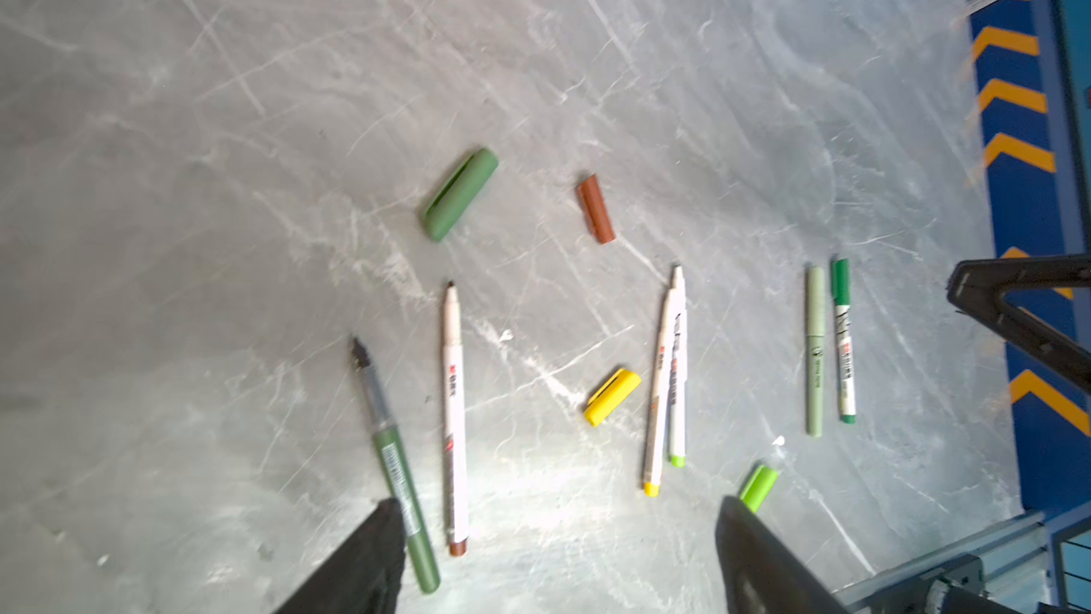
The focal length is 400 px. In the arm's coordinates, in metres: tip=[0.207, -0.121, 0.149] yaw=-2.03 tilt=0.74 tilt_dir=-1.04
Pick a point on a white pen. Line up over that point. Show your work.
White pen: pixel (454, 376)
Spot straight below the gripper: (444, 428)
Gap right in the picture ≈ 0.003 m
Gap up in the picture ≈ 0.025 m
Picture right, in the arm's axes = (cos(yaw), sin(yaw)) = (cos(-2.03), sin(-2.03)) = (-0.443, -0.896)
Picture up, in the arm's axes = (-sin(yaw), cos(yaw)) = (0.896, -0.443)
Move = gap right × picture right + gap up × picture up = 0.003 × (-0.443, -0.896) + 0.025 × (0.896, -0.443) = (0.021, -0.014) m
New position = tip + move = (0.207, -0.121) + (0.021, -0.014) = (0.228, -0.135) m
Distance to move = √(0.021² + (-0.014)²) = 0.025 m
Lined up already (within 0.02 m)? 0.025 ≥ 0.02, so no
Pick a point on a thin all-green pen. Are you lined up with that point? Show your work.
Thin all-green pen: pixel (386, 436)
Spot straight below the gripper: (444, 428)
Gap right in the picture ≈ -0.027 m
Gap up in the picture ≈ -0.001 m
Picture right, in the arm's axes = (cos(yaw), sin(yaw)) = (cos(-2.03), sin(-2.03)) = (-0.443, -0.896)
Picture up, in the arm's axes = (-sin(yaw), cos(yaw)) = (0.896, -0.443)
Move = gap right × picture right + gap up × picture up = -0.027 × (-0.443, -0.896) + (-0.001) × (0.896, -0.443) = (0.011, 0.025) m
New position = tip + move = (0.207, -0.121) + (0.011, 0.025) = (0.218, -0.096) m
Distance to move = √(0.011² + 0.025²) = 0.027 m
Lined up (within 0.02 m)? 0.027 ≥ 0.02, so no
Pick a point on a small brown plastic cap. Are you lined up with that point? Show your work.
Small brown plastic cap: pixel (586, 190)
Spot straight below the gripper: (444, 428)
Gap right in the picture ≈ 0.083 m
Gap up in the picture ≈ 0.132 m
Picture right, in the arm's axes = (cos(yaw), sin(yaw)) = (cos(-2.03), sin(-2.03)) = (-0.443, -0.896)
Picture up, in the arm's axes = (-sin(yaw), cos(yaw)) = (0.896, -0.443)
Move = gap right × picture right + gap up × picture up = 0.083 × (-0.443, -0.896) + 0.132 × (0.896, -0.443) = (0.082, -0.133) m
New position = tip + move = (0.207, -0.121) + (0.082, -0.133) = (0.289, -0.254) m
Distance to move = √(0.082² + (-0.133)²) = 0.156 m
Lined up (within 0.02 m)? 0.156 ≥ 0.02, so no
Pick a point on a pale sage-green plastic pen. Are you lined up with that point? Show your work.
Pale sage-green plastic pen: pixel (815, 276)
Spot straight below the gripper: (444, 428)
Gap right in the picture ≈ 0.318 m
Gap up in the picture ≈ 0.098 m
Picture right, in the arm's axes = (cos(yaw), sin(yaw)) = (cos(-2.03), sin(-2.03)) = (-0.443, -0.896)
Picture up, in the arm's axes = (-sin(yaw), cos(yaw)) = (0.896, -0.443)
Move = gap right × picture right + gap up × picture up = 0.318 × (-0.443, -0.896) + 0.098 × (0.896, -0.443) = (-0.053, -0.328) m
New position = tip + move = (0.207, -0.121) + (-0.053, -0.328) = (0.154, -0.449) m
Distance to move = √((-0.053)² + (-0.328)²) = 0.332 m
Lined up (within 0.02 m)? 0.332 ≥ 0.02, so no
